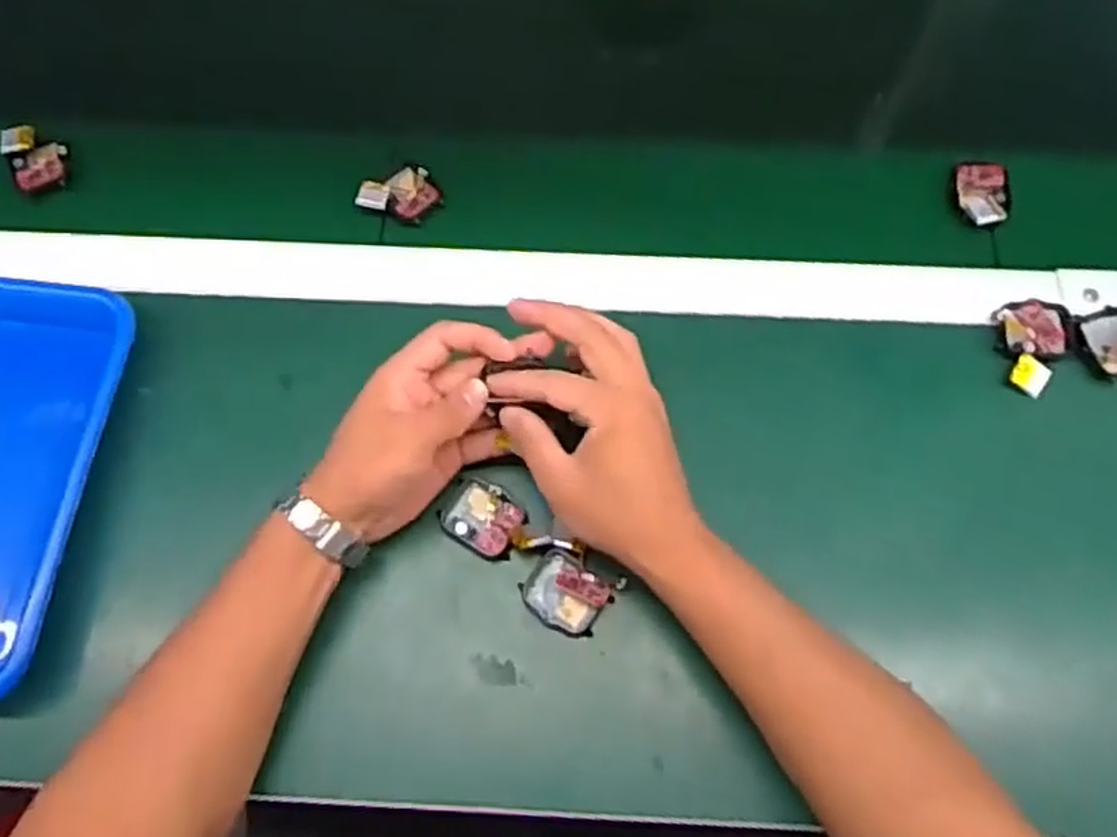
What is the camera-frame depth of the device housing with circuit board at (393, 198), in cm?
59.4
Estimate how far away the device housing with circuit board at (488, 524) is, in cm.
51.4
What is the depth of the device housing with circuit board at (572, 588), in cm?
49.9
